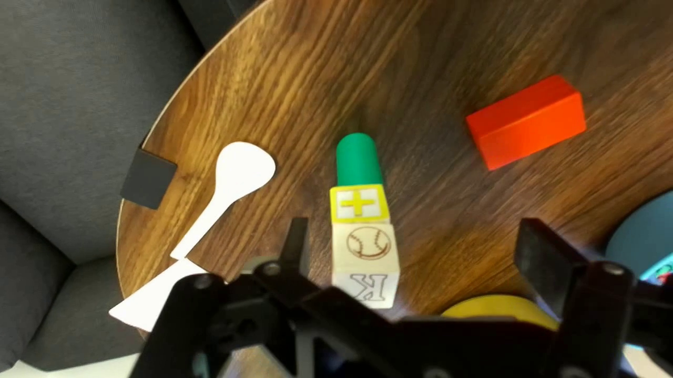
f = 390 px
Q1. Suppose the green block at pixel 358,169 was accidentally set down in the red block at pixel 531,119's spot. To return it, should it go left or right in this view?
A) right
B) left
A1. B

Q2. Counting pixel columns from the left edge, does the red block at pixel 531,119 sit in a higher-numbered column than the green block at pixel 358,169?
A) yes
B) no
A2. A

